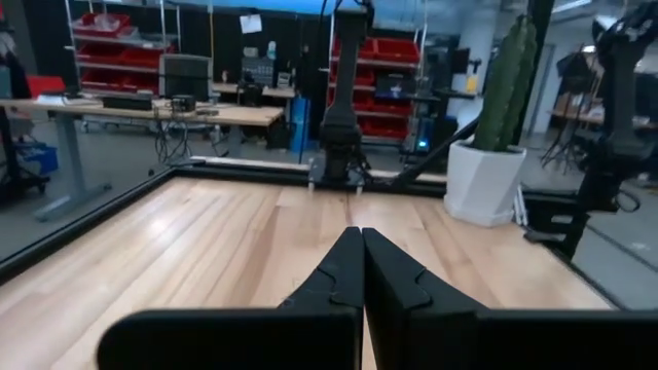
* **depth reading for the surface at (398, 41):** 14.6 ft
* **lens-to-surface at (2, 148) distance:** 7.8 ft
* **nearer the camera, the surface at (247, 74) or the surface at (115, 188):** The surface at (115, 188)
